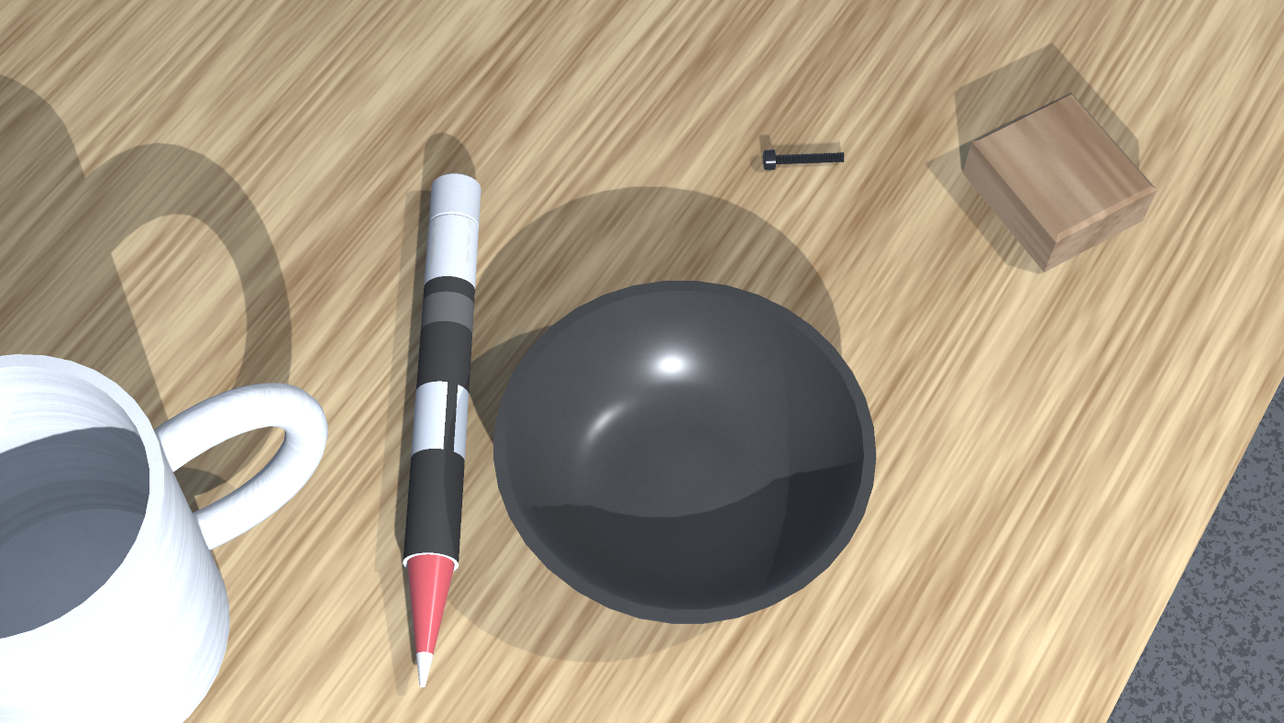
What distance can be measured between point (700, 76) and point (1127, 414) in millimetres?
156

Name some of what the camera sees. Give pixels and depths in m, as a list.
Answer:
- bolt (798,159): 0.511 m
- block (1058,181): 0.492 m

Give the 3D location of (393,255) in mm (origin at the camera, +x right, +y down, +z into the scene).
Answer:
(-68, -29, 497)

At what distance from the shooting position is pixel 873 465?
0.436 metres

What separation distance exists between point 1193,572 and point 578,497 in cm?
77.4

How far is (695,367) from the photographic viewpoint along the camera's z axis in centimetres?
47.1

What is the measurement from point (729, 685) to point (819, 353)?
8.5cm

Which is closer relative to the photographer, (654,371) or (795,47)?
(654,371)

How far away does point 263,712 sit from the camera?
0.433 meters

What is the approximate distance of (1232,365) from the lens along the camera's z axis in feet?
1.592

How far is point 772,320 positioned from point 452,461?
0.288 ft

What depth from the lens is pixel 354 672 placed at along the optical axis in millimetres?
438

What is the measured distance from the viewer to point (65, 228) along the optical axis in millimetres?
500

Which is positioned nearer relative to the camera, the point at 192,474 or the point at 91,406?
the point at 91,406

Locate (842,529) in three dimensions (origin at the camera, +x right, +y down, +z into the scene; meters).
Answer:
(0.047, 0.040, 0.428)

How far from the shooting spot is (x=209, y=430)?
39.5 cm

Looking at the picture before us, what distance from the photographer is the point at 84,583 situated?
44.4cm
